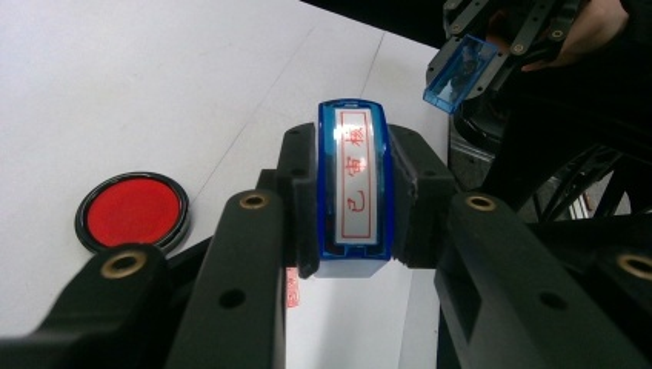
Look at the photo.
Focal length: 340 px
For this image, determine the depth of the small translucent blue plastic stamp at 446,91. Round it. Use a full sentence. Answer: The small translucent blue plastic stamp at 446,91 is at a depth of 21 cm.
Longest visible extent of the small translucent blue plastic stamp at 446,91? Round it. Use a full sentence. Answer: Measured along its longest side, the small translucent blue plastic stamp at 446,91 is about 5 cm.
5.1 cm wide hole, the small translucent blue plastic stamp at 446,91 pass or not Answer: yes
